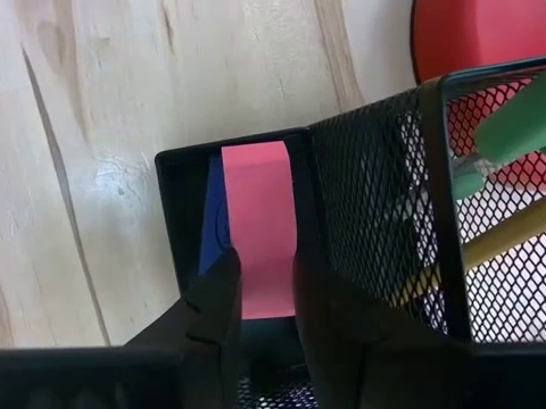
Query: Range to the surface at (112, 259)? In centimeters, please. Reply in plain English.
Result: Judging by eye, the surface at (112, 259) is 14.8 cm from the camera.
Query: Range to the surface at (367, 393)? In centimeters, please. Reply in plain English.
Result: Judging by eye, the surface at (367, 393) is 6.4 cm from the camera.
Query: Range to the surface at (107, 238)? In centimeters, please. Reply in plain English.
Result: Judging by eye, the surface at (107, 238) is 14.7 cm from the camera.
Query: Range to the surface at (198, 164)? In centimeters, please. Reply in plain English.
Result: Judging by eye, the surface at (198, 164) is 14.8 cm from the camera.
